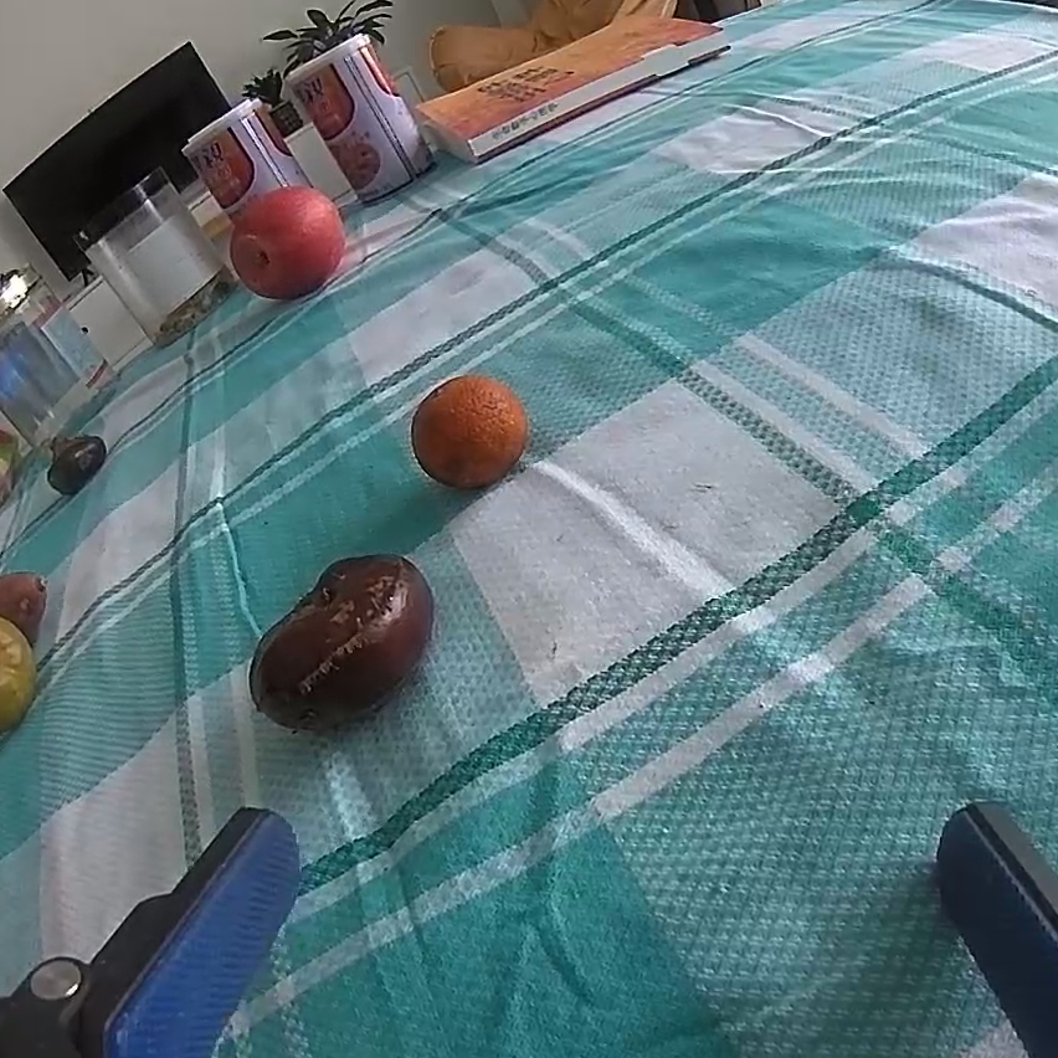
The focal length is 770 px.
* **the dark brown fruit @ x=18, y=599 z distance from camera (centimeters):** 25.4
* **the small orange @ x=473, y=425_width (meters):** 0.032
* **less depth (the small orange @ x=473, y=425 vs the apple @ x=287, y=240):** small orange
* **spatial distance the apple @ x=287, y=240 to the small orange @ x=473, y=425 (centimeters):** 26.3
